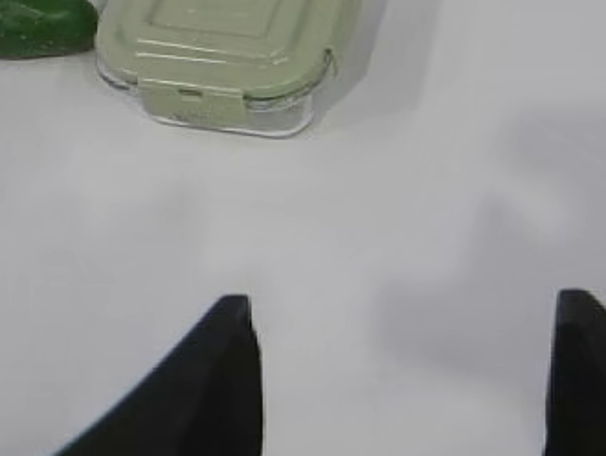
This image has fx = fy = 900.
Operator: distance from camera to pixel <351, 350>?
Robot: 37 cm
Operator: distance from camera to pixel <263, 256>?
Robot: 40 cm
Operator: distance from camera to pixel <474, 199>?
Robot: 40 cm
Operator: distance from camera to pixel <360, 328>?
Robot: 38 cm
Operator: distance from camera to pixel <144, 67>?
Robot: 39 cm
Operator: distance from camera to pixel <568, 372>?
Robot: 10 cm
